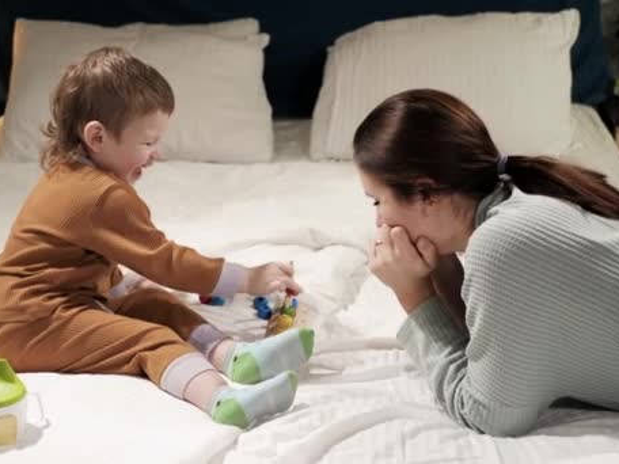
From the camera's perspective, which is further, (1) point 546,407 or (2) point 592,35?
(2) point 592,35

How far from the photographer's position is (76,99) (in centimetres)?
187

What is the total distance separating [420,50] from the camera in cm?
301

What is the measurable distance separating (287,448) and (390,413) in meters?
0.16

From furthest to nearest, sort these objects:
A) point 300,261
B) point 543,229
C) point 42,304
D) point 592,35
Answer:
point 592,35 > point 300,261 > point 42,304 > point 543,229

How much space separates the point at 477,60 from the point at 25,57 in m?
1.25

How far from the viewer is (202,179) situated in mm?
2856

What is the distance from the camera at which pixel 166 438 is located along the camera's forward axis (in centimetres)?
153

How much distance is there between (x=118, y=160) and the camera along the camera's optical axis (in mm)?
1886

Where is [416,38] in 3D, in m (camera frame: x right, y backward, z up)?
(0.29, -3.04, 0.53)

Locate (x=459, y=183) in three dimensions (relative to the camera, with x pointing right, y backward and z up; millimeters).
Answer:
(209, -1539, 67)

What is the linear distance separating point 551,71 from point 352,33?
580 mm

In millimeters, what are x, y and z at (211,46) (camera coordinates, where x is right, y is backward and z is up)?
(-274, -3085, 516)

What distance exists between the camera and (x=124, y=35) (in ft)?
10.2

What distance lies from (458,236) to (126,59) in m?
0.66

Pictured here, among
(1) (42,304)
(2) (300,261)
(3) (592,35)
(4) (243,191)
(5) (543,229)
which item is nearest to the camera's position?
(5) (543,229)

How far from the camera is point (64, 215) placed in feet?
5.98

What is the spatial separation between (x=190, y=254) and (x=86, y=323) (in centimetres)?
21

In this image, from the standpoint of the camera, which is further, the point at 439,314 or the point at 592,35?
the point at 592,35

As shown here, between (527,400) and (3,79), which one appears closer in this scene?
(527,400)

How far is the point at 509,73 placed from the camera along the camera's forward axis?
9.68 ft

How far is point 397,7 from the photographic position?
330 centimetres

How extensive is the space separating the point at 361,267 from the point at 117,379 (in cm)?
67
